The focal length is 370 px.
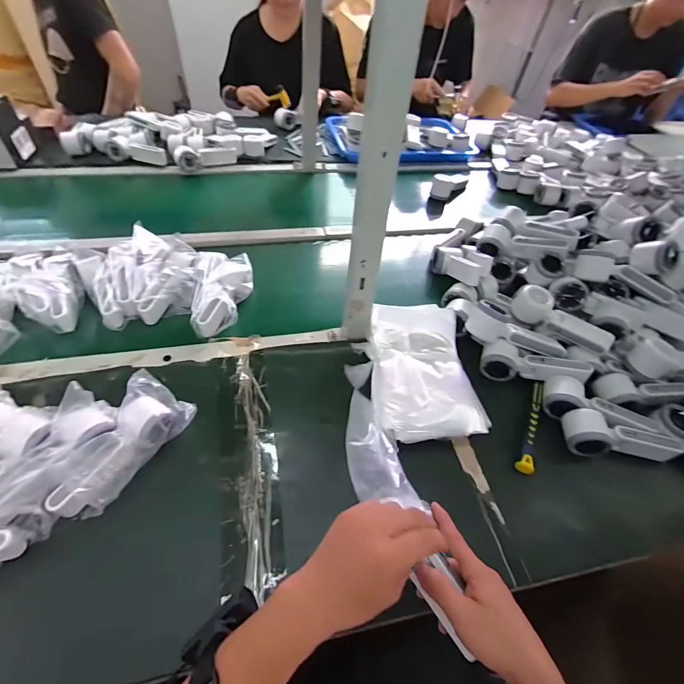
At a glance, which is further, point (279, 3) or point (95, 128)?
point (279, 3)

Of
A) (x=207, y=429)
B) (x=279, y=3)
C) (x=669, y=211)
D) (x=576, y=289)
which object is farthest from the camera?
(x=279, y=3)

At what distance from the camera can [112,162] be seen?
1.05 metres

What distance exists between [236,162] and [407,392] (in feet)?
3.02

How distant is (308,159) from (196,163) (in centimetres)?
31.7

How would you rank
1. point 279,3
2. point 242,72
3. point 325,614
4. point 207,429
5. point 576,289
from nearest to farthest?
1. point 325,614
2. point 207,429
3. point 576,289
4. point 279,3
5. point 242,72

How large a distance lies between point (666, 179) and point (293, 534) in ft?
4.54

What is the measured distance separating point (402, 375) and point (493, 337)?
208 mm

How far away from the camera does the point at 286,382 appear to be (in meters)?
0.59

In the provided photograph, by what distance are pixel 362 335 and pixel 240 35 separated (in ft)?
4.59

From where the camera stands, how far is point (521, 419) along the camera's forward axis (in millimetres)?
567

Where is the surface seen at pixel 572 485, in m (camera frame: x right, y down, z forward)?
(0.374, 0.232, 0.595)

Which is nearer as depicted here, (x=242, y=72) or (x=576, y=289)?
(x=576, y=289)

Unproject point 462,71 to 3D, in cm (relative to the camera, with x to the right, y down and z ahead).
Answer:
(52.1, -116.6, 158.2)

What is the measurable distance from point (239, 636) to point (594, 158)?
1.47 meters

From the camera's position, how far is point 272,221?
119.8 cm

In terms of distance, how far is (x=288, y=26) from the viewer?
125.4cm

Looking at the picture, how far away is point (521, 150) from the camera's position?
1233mm

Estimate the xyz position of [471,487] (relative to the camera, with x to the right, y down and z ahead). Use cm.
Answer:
(18.4, 20.7, 52.3)

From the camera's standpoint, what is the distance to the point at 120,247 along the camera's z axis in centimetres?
70.1

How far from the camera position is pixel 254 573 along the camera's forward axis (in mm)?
436

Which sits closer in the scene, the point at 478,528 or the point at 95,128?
the point at 478,528

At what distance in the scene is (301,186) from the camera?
1.15 meters
